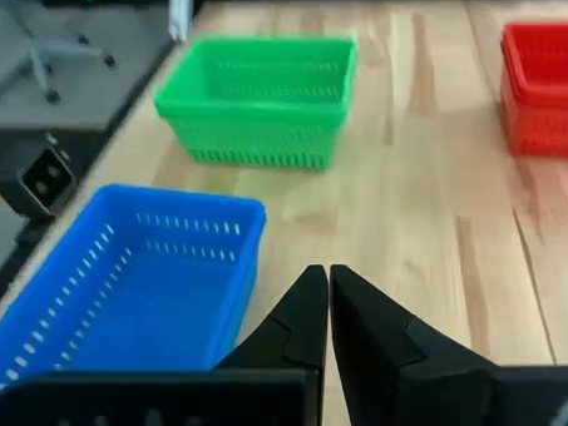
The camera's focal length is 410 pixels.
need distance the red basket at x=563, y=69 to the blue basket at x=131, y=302 Straight line: 41.8 centimetres.
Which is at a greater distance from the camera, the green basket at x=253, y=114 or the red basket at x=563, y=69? The red basket.
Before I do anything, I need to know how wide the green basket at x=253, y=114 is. I'd put it at 15.3 centimetres.
